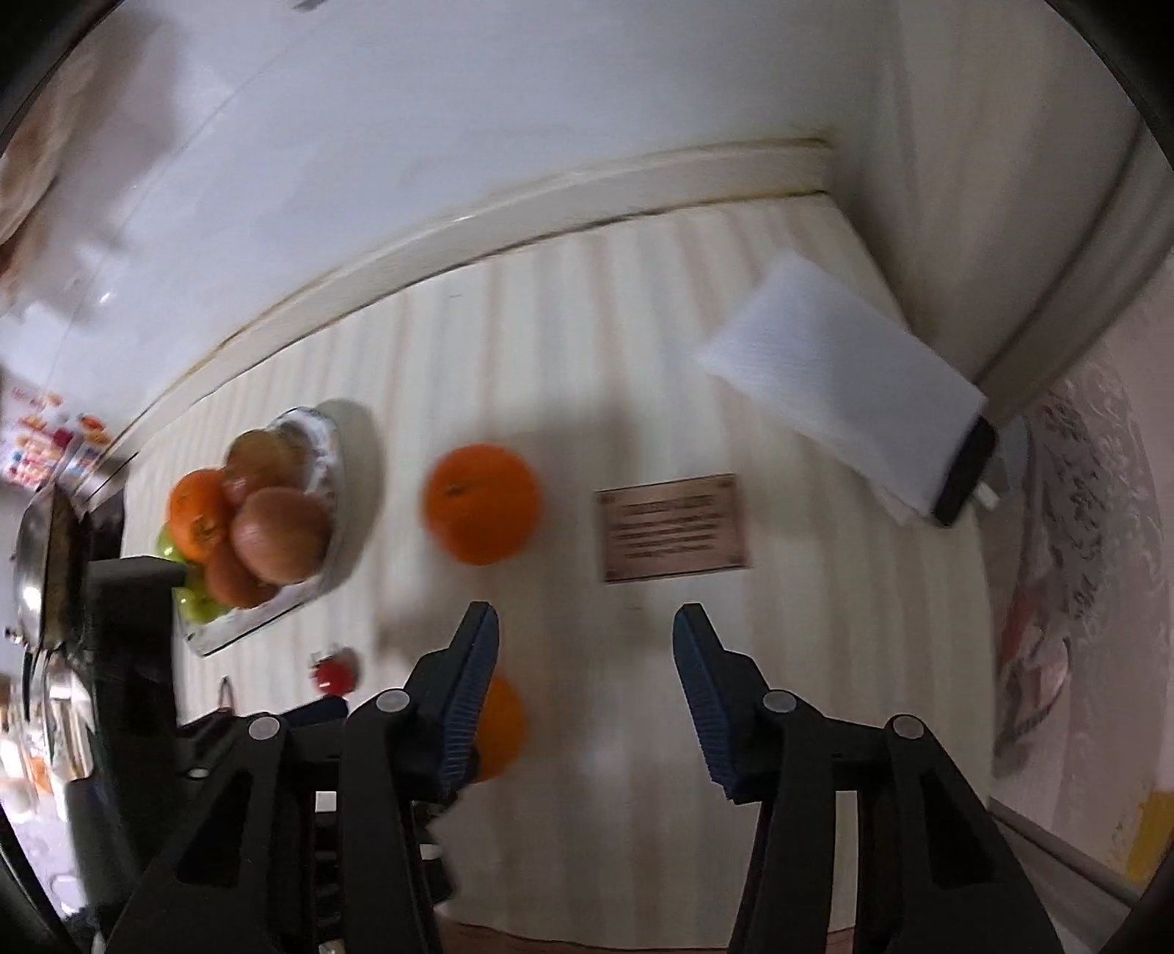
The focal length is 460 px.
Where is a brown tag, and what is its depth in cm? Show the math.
Location: (674, 528)
Edges: (603, 537), (741, 519)
Apparent span = √((741 - 603)² + (537 - 519)²) = 139 px
Physical span ≈ 7.3 cm
Distance = focal length · physical span / apparent span = 460 · 7.3 / 139 = 24.2 cm
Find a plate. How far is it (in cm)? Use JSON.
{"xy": [307, 428], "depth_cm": 30.0}
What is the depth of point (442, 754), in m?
0.07
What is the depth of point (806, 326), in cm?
22.3
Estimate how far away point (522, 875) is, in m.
0.19
